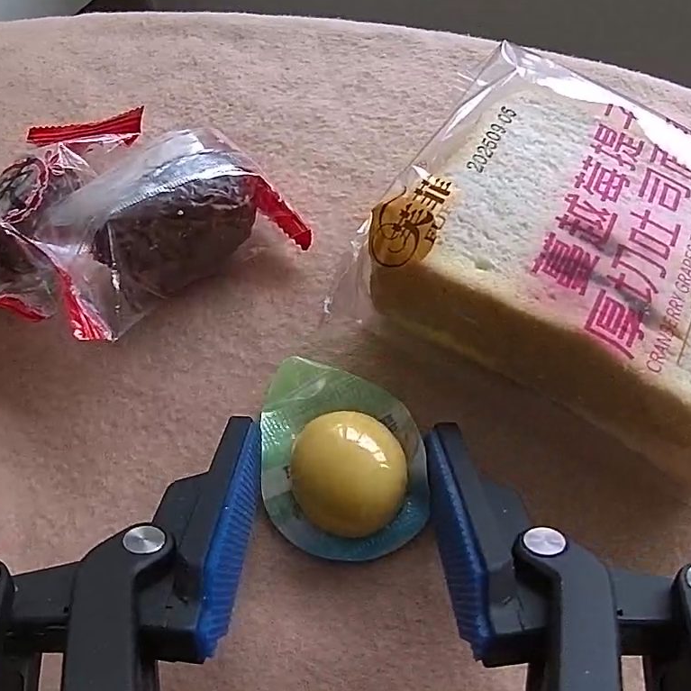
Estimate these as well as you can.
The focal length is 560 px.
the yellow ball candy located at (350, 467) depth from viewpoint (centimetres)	10.6
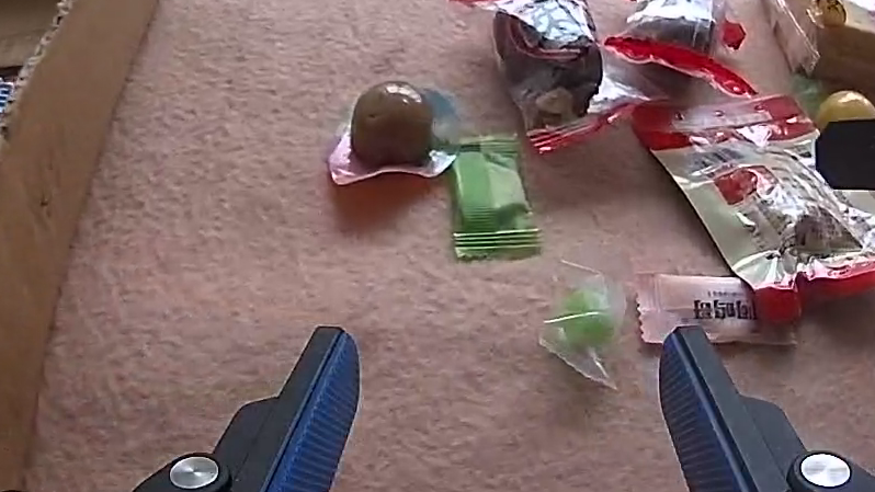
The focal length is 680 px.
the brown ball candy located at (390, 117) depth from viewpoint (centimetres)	19.7
